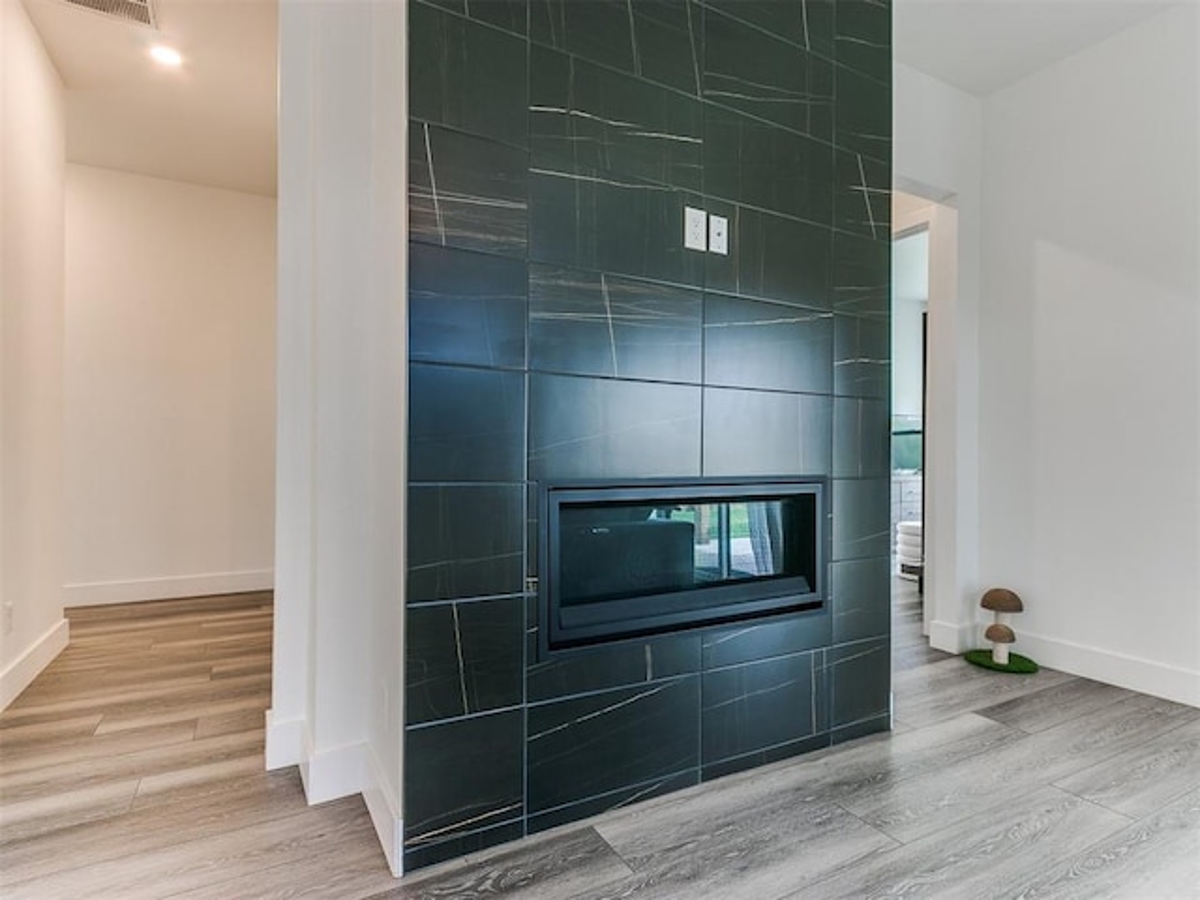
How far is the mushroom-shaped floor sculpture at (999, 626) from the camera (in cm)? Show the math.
Endpoints: (993, 587), (1007, 666)
Physical size ~ 38.3 cm
Apparent size = sqrt((1007 - 993)**2 + (666 - 587)**2) = 80 px
Focal length ~ 640 px
Depth = focal length * physical size / apparent size = 640 * 38.3 / 80 = 306.4 cm
